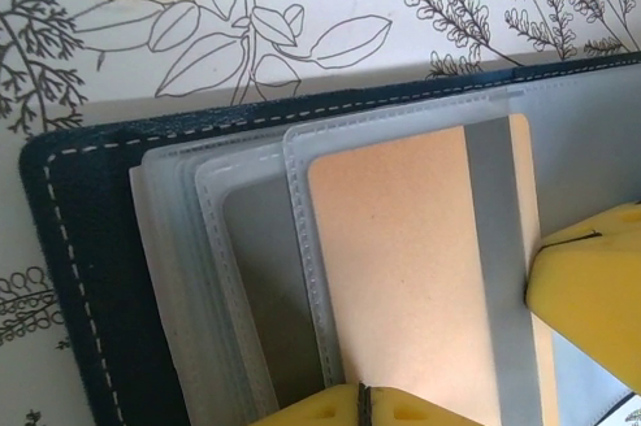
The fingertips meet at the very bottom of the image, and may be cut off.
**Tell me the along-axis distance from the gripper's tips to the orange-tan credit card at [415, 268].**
Roughly 17 mm ahead of the tips.

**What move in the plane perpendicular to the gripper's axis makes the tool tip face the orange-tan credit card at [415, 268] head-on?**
Go 10 mm to the right and 21 mm up.

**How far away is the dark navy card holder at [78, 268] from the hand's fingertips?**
Distance is 55 mm.

